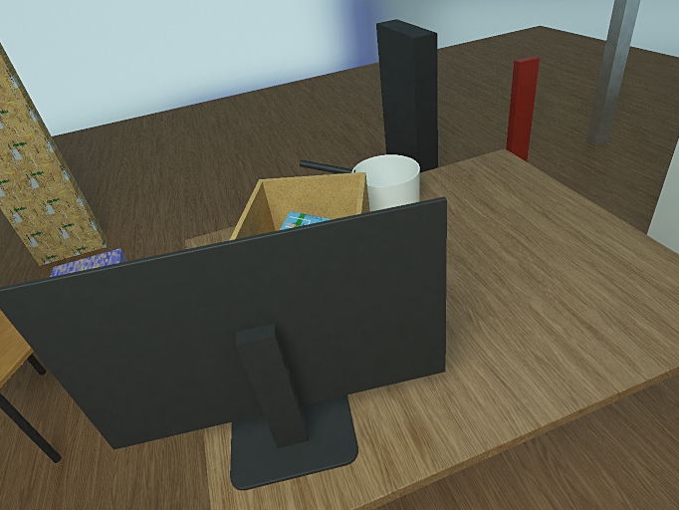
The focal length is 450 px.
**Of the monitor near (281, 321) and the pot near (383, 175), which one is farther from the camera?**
the pot

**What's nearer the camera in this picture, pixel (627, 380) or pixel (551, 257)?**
pixel (627, 380)

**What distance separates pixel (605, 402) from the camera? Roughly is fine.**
806 mm

